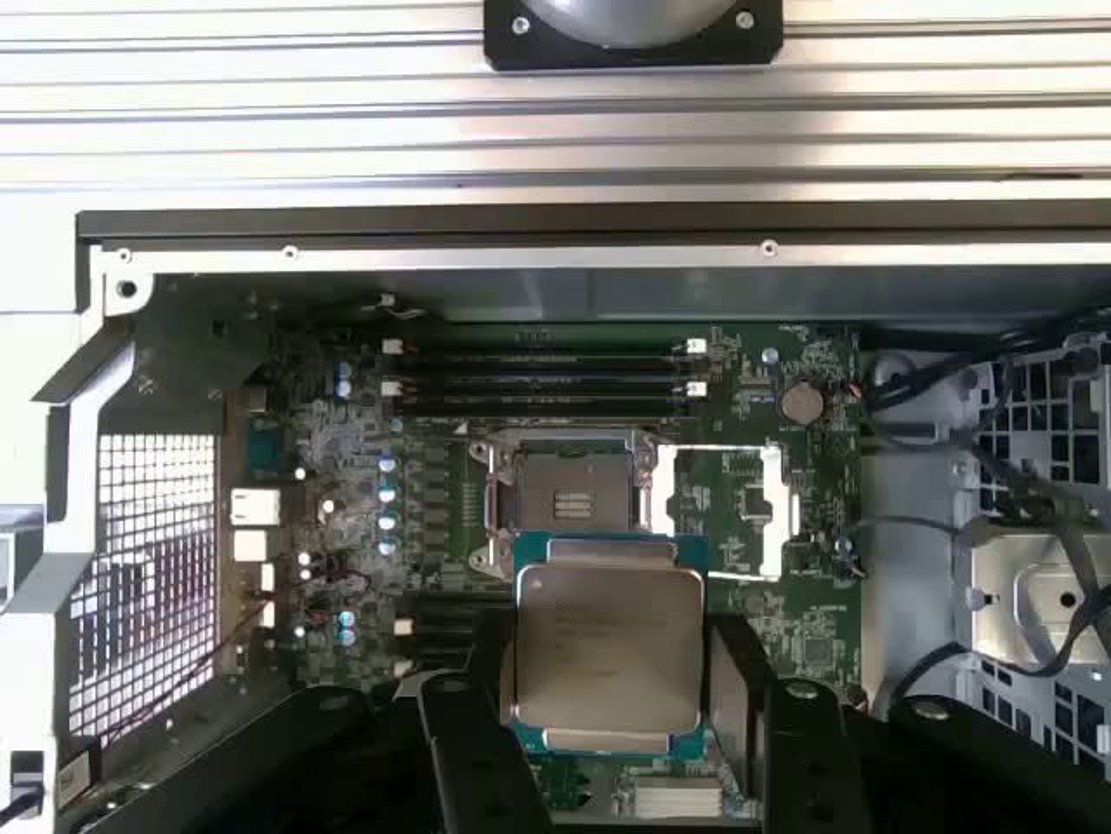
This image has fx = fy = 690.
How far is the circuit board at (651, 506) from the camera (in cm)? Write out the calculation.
Physical size ≈ 27.5 cm
Opposite edges: (306, 505), (856, 507)
Size in the image = sqrt((856 - 306)^2 + (507 - 505)^2) = 550 px
Distance from the camera = focal length * physical size / size in the image = 690 * 27.5 / 550 = 34.5 cm
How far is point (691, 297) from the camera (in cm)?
28.8
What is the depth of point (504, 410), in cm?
34.4
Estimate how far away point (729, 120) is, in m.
0.369
